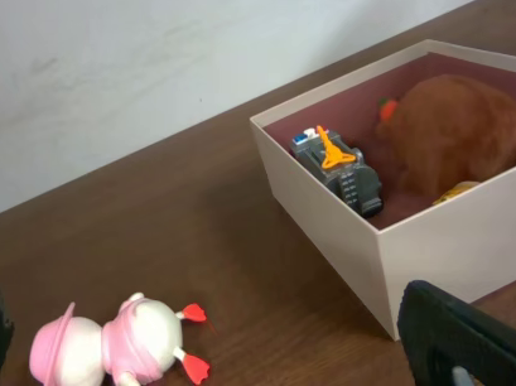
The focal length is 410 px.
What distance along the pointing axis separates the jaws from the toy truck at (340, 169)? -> 195mm
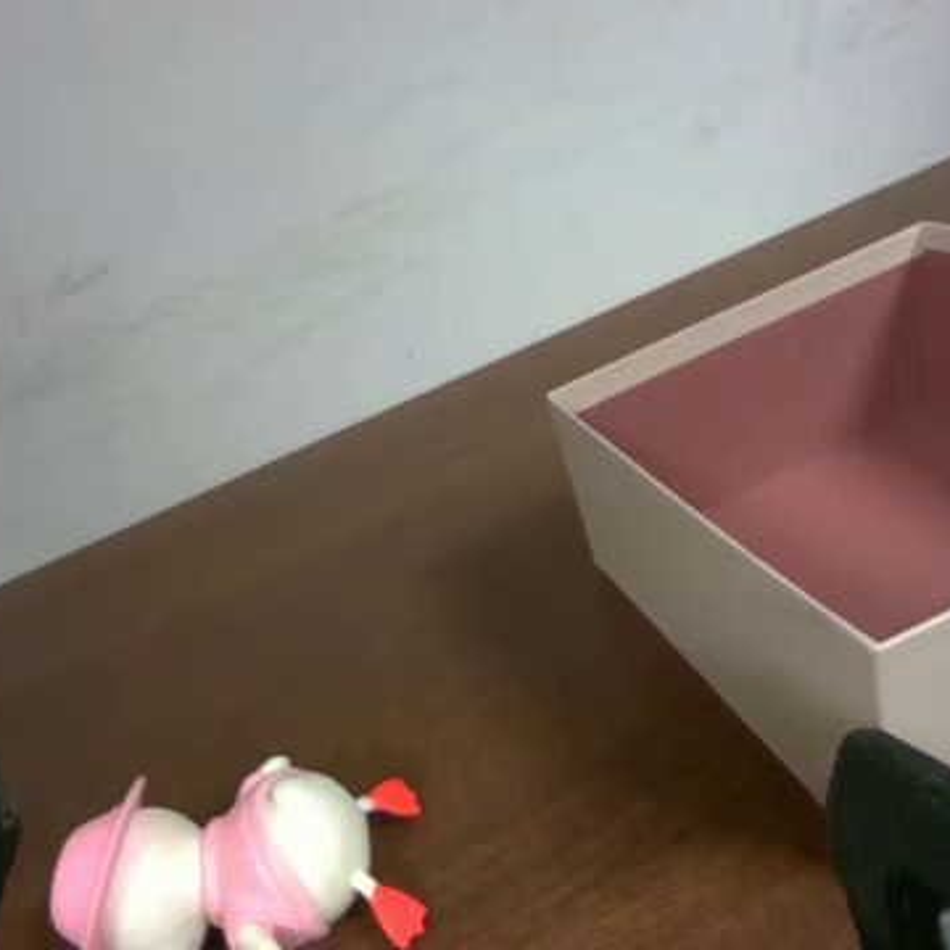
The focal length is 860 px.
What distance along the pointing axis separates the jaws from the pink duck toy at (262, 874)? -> 115mm
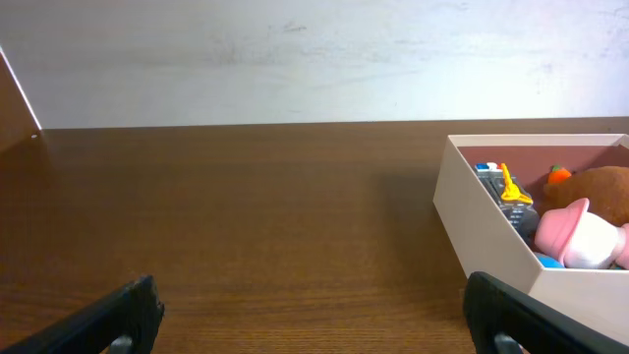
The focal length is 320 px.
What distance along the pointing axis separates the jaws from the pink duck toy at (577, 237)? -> 130mm
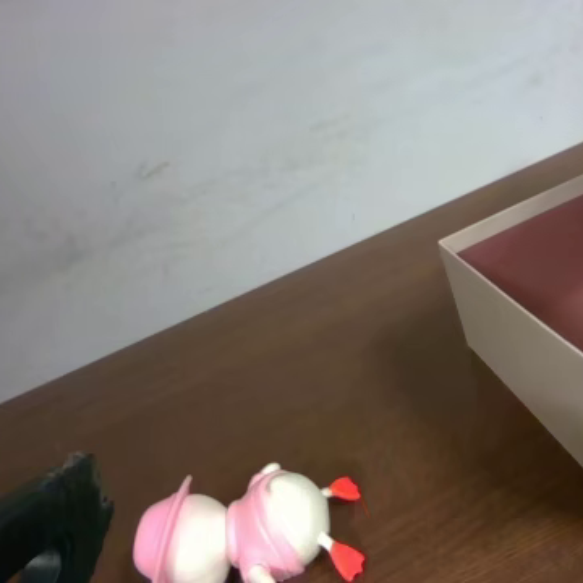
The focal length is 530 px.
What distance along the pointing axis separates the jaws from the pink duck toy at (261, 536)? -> 116mm
